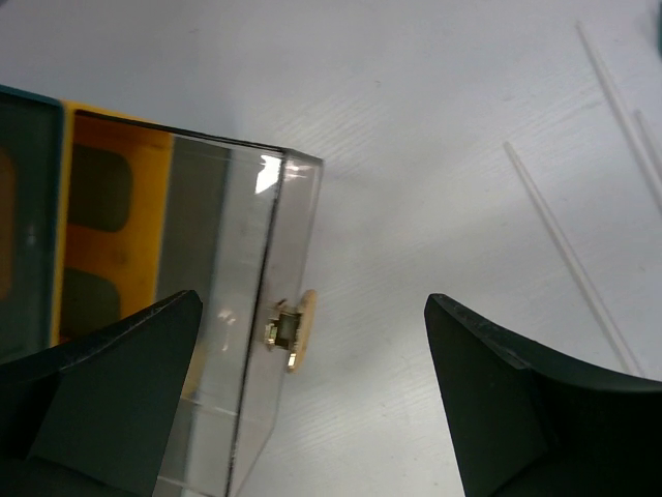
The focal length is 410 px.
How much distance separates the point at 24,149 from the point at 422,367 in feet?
0.873

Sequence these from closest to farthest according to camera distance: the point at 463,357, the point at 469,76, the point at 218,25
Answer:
1. the point at 463,357
2. the point at 469,76
3. the point at 218,25

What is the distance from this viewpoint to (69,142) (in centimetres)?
15.8

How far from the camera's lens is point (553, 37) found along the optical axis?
247 millimetres

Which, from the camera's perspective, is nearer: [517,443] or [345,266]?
[517,443]

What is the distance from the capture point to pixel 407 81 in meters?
0.268

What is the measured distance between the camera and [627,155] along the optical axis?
0.816 ft

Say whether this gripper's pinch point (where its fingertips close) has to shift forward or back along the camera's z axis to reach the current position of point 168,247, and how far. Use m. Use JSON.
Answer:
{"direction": "forward", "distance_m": 0.095}

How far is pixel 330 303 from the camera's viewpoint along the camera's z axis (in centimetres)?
30.5

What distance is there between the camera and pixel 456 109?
26.5 cm

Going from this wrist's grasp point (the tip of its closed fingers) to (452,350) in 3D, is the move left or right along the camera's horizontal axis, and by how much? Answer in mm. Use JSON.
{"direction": "right", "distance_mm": 43}

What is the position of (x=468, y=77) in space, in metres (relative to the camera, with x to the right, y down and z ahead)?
(0.091, -0.116, 0.260)

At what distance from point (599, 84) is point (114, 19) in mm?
344

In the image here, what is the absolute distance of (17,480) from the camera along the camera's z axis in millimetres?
67

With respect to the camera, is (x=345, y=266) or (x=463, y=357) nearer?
(x=463, y=357)

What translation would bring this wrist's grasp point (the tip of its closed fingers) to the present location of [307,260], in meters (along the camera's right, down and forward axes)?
(-0.009, -0.013, 0.154)

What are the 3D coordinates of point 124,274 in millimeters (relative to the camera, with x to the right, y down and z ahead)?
(-119, 11, 235)

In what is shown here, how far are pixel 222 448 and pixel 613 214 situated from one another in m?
0.347

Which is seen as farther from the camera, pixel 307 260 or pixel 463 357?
pixel 307 260

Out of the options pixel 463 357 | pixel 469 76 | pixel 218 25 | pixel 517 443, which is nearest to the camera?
pixel 517 443

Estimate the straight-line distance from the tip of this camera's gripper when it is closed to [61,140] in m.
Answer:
0.115

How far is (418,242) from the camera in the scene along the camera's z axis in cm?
28.4

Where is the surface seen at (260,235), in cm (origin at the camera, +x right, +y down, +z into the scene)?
(-5.1, -1.5, 30.7)

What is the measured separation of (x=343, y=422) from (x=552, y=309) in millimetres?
176

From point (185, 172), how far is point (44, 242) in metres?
0.100

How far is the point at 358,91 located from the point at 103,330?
23.1 centimetres

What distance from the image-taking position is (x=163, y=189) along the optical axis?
0.751 ft
